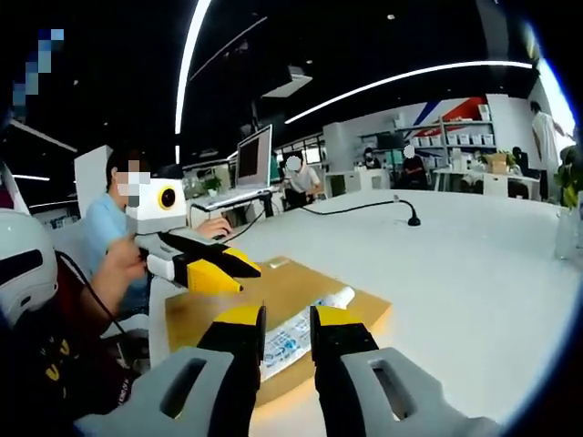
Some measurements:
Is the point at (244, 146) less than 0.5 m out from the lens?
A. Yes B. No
B
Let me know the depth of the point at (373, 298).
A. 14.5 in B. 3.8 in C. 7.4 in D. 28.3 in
C
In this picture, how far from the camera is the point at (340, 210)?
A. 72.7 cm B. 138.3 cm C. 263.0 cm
A
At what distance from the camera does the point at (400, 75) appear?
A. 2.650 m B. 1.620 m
A
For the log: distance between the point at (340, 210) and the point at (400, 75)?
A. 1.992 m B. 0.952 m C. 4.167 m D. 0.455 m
C
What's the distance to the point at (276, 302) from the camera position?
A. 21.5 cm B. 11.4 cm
A
